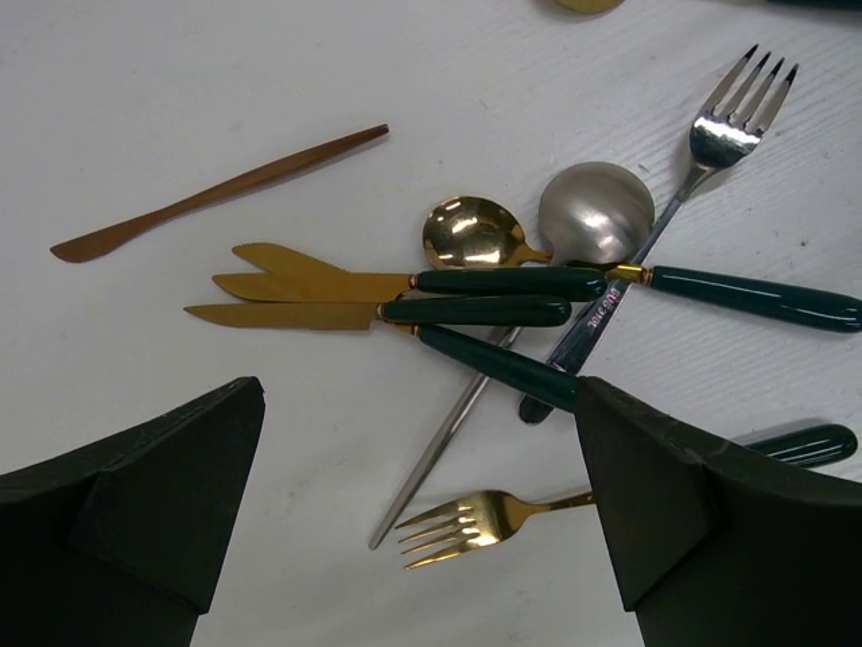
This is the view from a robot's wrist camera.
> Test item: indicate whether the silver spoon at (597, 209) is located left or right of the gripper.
right
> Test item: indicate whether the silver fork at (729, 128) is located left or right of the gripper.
right
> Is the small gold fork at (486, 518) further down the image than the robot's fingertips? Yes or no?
yes
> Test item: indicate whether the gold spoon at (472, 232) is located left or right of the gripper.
right
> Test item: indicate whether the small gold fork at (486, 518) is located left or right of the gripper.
right
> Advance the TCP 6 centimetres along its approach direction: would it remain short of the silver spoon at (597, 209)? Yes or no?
yes
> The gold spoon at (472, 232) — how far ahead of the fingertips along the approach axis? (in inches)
3.8
